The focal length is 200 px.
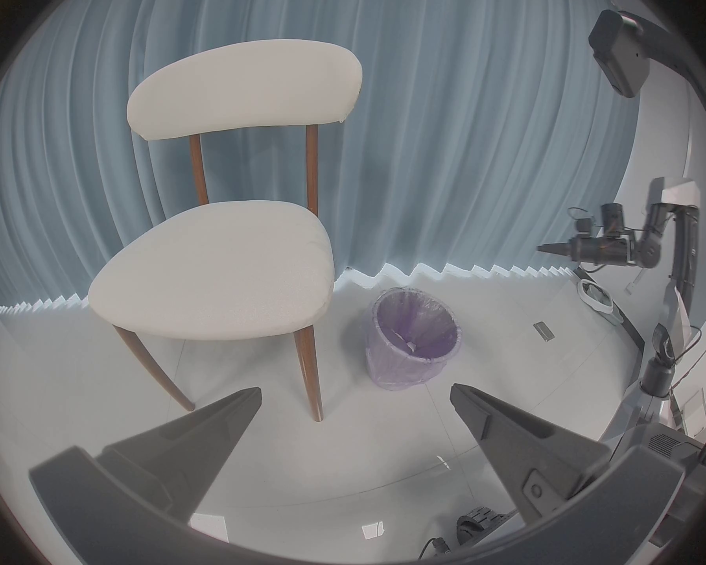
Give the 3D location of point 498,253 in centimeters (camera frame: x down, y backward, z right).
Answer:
(-17.7, -104.5, 85.7)

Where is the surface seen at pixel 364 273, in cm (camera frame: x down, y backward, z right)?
(-4.6, -105.6, 5.8)

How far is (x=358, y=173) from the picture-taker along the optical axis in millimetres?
666

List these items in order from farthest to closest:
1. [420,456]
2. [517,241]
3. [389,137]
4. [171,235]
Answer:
[517,241] > [389,137] > [420,456] > [171,235]

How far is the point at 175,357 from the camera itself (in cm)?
58.7

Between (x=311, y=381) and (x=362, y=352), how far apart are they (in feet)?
1.067

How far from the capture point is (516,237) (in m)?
0.979

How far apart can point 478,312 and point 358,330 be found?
0.591 m

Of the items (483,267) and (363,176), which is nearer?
(363,176)

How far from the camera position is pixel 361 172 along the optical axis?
27.05 inches

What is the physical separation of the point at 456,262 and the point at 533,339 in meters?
0.562

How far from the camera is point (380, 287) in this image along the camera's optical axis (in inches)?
39.16

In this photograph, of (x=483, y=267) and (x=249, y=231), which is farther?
(x=483, y=267)

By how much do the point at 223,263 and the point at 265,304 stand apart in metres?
0.105

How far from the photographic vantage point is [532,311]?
89.4cm

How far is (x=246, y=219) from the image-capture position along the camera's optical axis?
0.360 metres

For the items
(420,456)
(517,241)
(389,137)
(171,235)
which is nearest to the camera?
(171,235)

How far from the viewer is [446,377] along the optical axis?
2.071 ft

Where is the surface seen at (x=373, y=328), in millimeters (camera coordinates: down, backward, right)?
(124, -536, 56)

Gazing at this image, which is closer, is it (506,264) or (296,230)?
(296,230)

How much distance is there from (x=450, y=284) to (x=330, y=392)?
0.819 meters

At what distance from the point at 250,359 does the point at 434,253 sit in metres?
1.002

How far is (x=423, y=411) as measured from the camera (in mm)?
545
